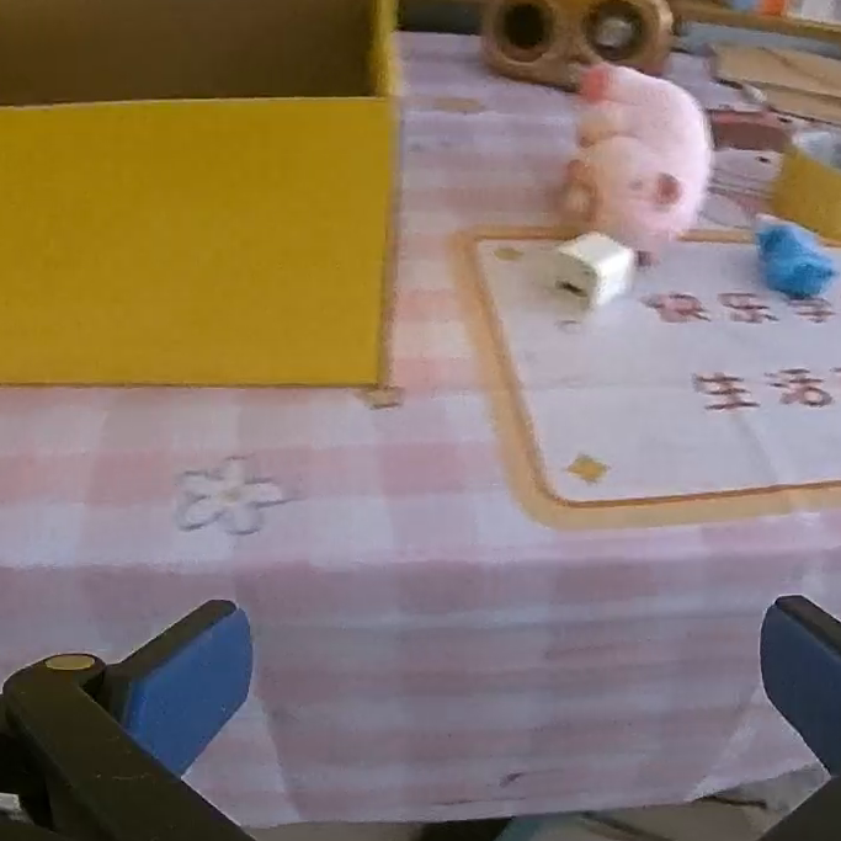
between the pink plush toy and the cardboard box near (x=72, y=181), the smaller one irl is the pink plush toy.
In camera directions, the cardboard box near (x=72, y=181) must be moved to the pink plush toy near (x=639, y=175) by 207 mm right, 31 mm up and 146 mm forward.
